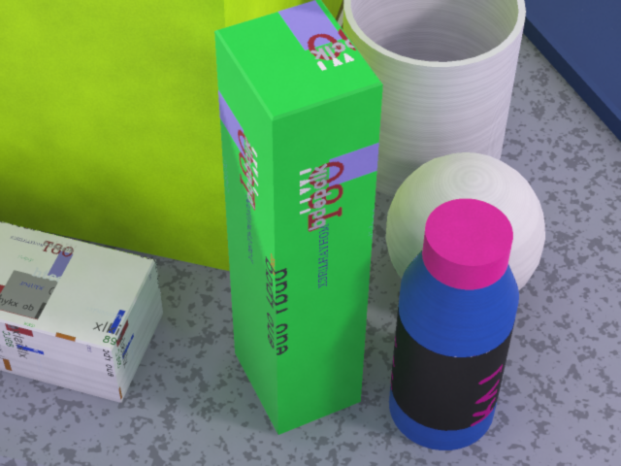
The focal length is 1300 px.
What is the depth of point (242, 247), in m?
0.465
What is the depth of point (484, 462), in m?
0.508
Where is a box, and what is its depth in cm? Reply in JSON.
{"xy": [299, 206], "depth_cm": 41.4}
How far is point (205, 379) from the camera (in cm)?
53.1
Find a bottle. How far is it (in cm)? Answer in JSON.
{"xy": [454, 326], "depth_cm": 45.1}
